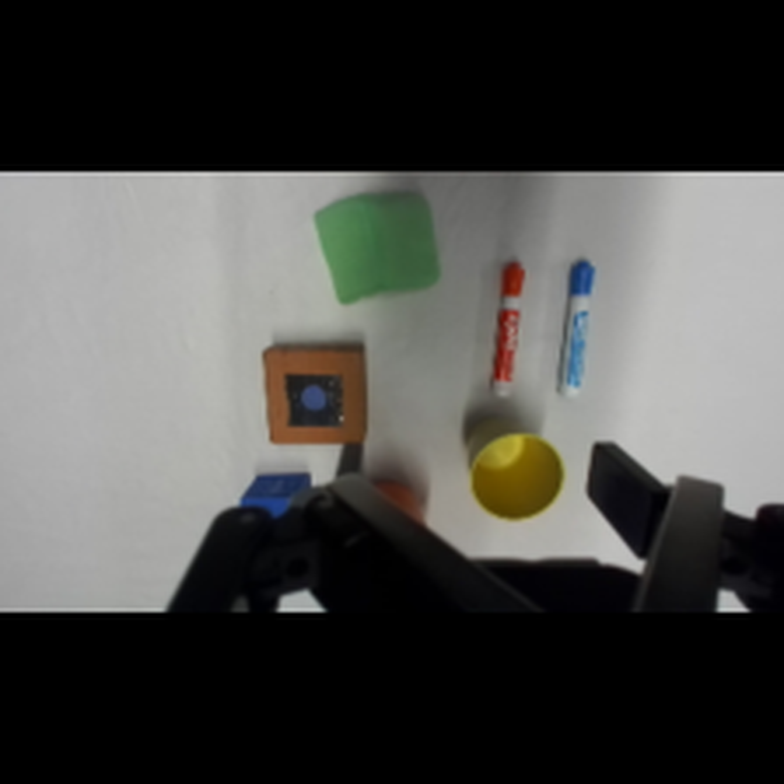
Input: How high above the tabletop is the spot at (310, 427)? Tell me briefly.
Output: Its height is 3.7 centimetres.
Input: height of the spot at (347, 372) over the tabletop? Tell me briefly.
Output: Its height is 3.9 centimetres.
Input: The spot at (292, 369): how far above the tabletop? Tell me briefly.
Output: Its height is 4.0 centimetres.
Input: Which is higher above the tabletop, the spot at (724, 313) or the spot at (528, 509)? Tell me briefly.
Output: It's the spot at (528, 509).
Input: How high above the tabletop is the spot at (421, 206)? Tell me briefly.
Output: Its height is 1.8 centimetres.
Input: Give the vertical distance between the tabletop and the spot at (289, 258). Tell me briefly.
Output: Its height is 0.0 centimetres.
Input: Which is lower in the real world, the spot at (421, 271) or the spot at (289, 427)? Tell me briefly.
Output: The spot at (421, 271) is lower.
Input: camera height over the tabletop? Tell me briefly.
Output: It's 41.8 centimetres up.
